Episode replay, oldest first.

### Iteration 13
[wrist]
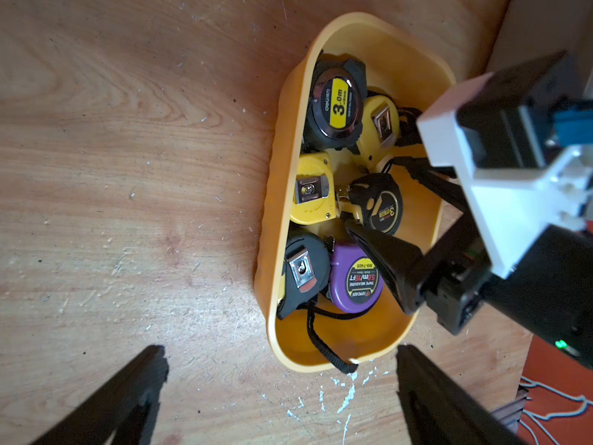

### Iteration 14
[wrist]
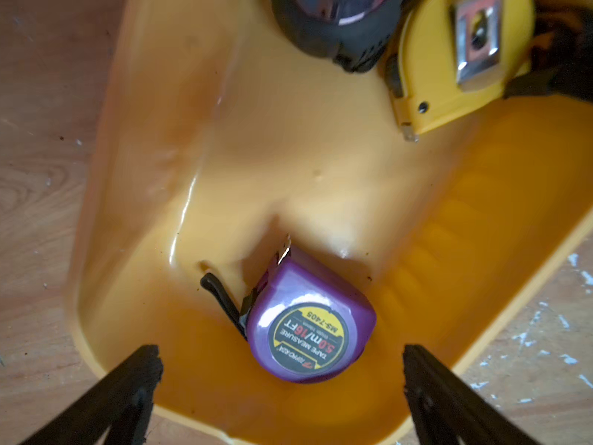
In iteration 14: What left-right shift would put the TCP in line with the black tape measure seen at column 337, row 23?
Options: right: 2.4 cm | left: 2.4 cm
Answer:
right: 2.4 cm
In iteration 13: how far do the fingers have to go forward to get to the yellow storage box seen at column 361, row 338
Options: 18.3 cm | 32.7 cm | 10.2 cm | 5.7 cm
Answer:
10.2 cm
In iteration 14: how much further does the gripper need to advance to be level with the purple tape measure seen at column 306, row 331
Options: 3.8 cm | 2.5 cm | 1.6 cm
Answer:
3.8 cm
